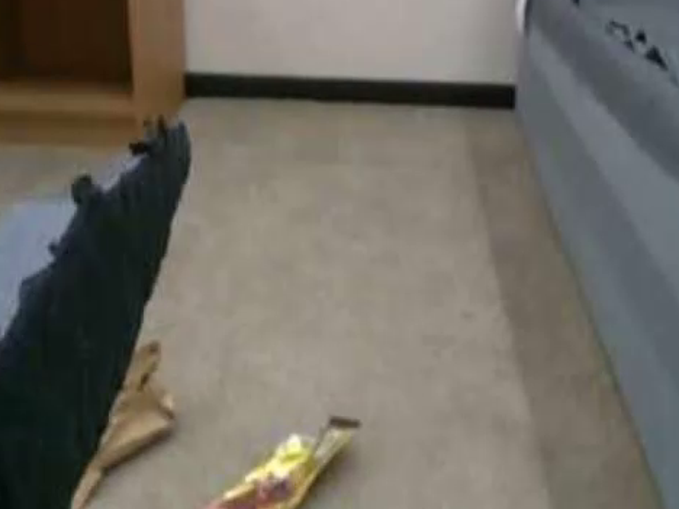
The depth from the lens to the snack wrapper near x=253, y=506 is 72 cm.
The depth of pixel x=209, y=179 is 139 cm.
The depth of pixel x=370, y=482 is 76 cm.
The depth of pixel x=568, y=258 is 106 cm.
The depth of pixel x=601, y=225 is 84 cm.
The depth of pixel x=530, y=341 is 95 cm.
